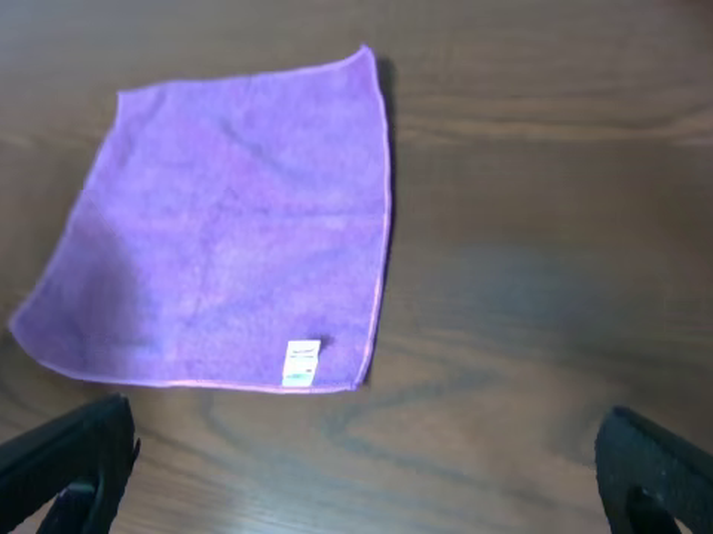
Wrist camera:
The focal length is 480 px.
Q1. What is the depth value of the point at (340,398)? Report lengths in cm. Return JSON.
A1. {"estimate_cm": 31.4}

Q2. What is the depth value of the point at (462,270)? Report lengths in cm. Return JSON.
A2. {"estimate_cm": 33.1}

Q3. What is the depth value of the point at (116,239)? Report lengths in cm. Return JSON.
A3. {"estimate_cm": 41.4}

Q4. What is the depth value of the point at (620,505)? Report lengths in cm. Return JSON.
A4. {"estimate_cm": 8.7}

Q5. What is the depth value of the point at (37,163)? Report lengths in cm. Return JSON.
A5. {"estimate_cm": 48.6}

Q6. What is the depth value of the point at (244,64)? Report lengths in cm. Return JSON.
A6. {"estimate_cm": 47.8}

